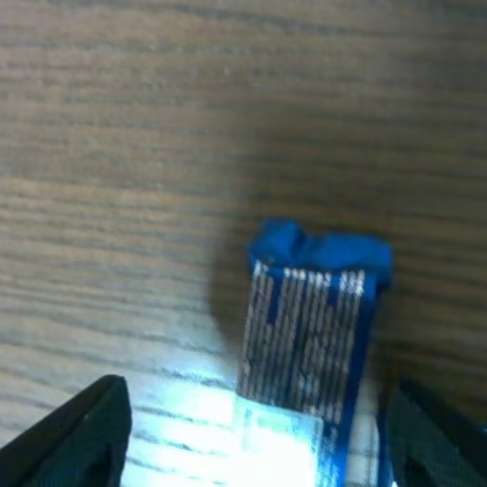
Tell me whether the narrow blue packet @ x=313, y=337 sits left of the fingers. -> no
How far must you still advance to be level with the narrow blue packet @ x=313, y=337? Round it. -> About 2 centimetres along the axis.
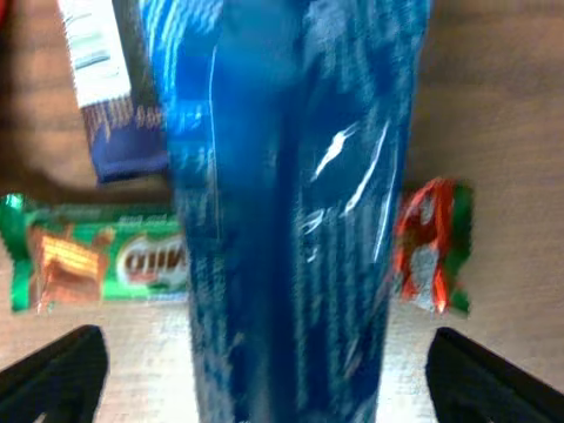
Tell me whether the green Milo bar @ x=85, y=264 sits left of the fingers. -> yes
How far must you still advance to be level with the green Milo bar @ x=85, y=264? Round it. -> About 2 centimetres along the axis.
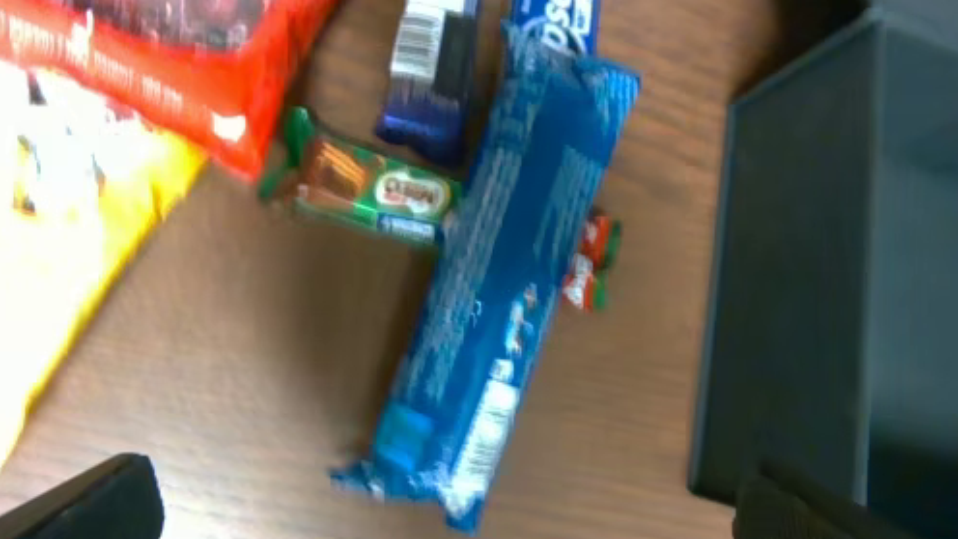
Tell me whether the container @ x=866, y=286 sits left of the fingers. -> no
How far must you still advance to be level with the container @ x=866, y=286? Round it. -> About 11 centimetres along the axis.
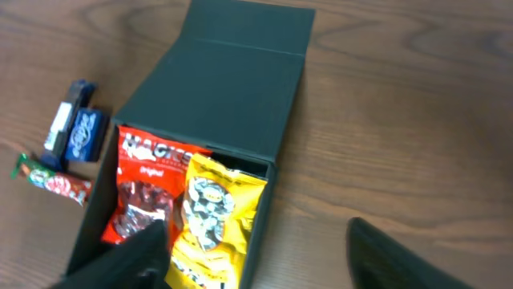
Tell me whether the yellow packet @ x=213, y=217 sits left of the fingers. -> yes
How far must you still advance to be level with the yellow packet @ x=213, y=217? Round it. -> About 15 centimetres along the axis.
